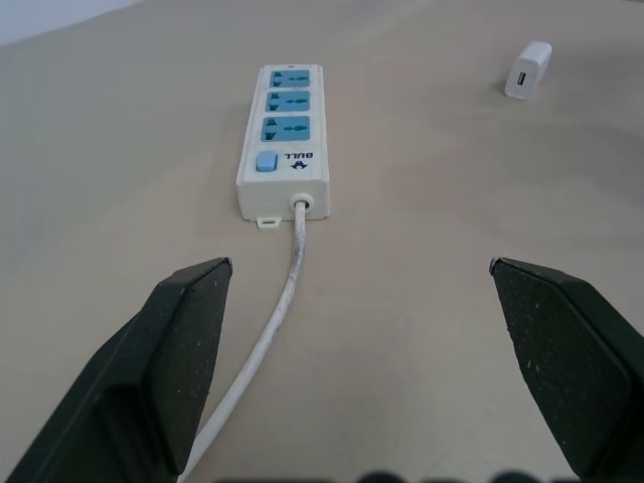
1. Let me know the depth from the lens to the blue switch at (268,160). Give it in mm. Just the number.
242
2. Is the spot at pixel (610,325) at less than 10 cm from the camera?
Yes.
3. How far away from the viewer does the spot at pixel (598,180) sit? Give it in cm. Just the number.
28.6
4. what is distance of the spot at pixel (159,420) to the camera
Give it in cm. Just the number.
6.2
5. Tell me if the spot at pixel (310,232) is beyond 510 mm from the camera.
No.
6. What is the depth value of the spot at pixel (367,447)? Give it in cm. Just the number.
16.8
